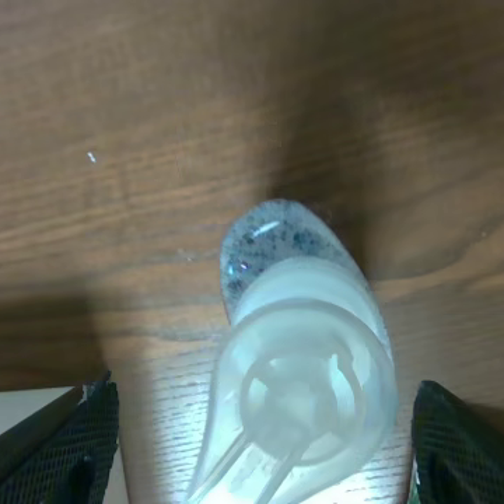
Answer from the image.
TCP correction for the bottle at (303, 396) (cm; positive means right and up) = +1, +1
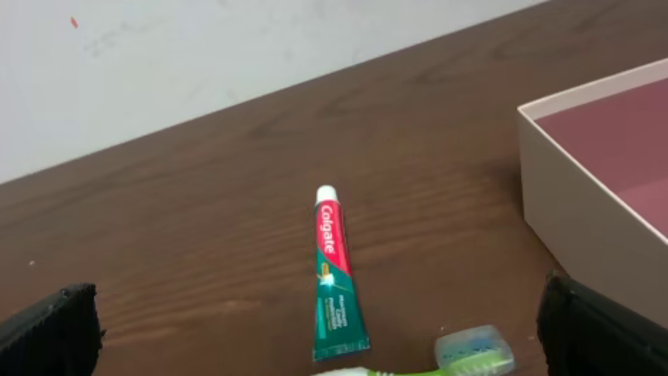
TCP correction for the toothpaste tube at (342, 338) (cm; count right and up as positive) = +2, -15
